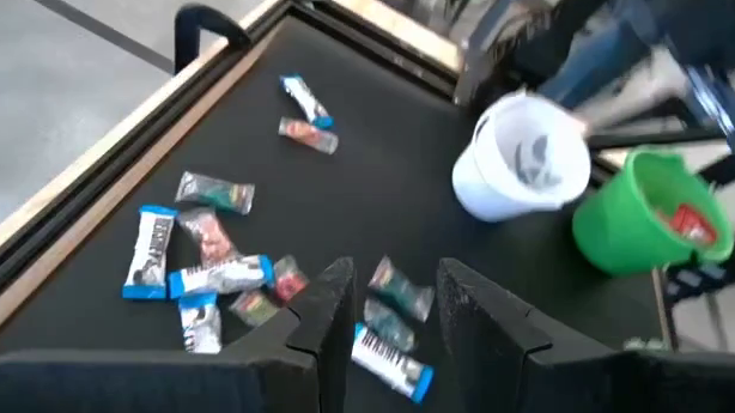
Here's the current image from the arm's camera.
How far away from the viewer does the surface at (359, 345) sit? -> 15.0 in.
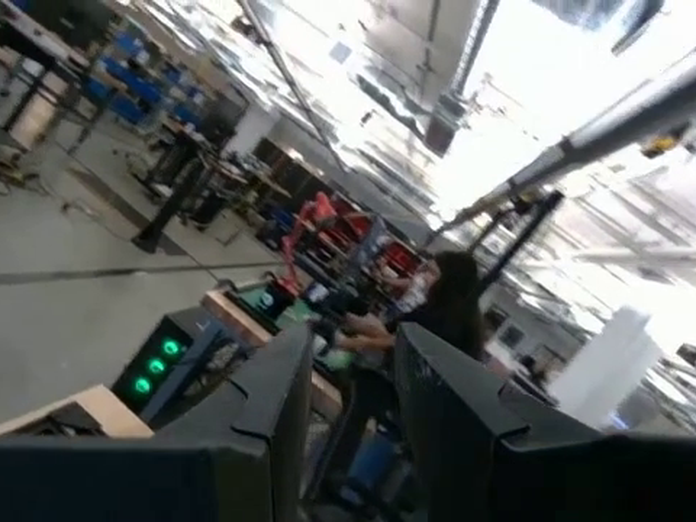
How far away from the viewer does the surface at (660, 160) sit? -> 111.7 in.
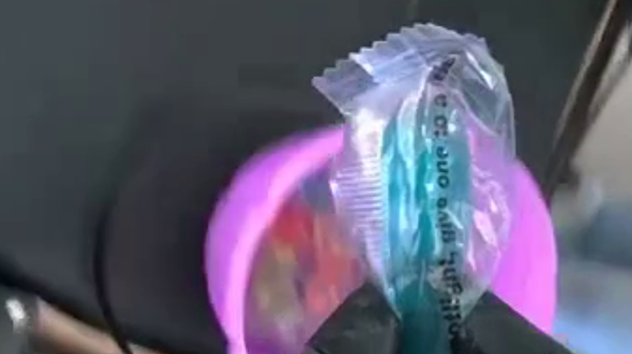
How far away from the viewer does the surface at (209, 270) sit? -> 14.6 in.
